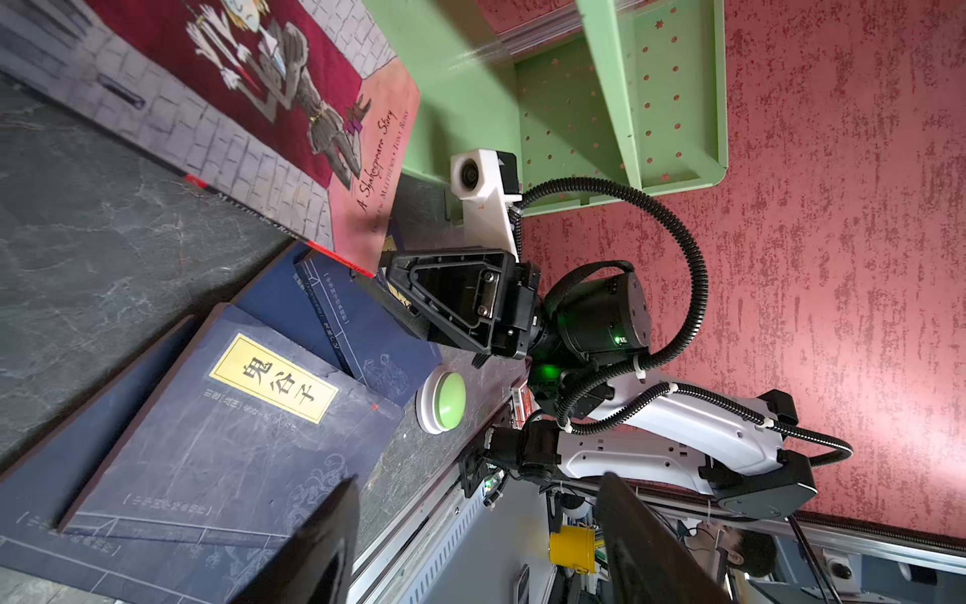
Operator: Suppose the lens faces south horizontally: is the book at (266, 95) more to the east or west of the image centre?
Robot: East.
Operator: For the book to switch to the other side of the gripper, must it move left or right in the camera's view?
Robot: Right.
